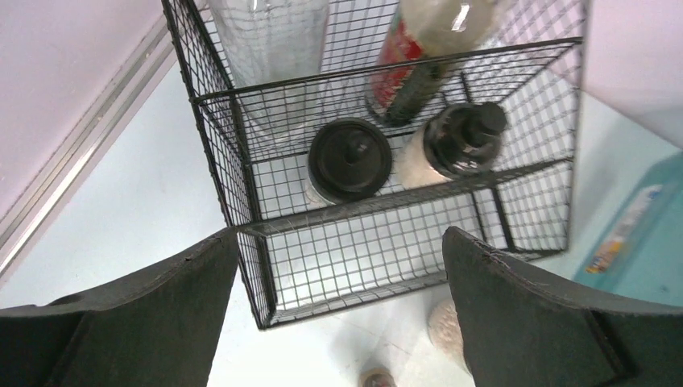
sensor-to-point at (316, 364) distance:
0.360 m.
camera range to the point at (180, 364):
0.096 m.
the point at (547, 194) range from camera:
0.415 m.
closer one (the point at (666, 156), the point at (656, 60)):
The point at (656, 60).
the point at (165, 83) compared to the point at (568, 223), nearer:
The point at (568, 223).
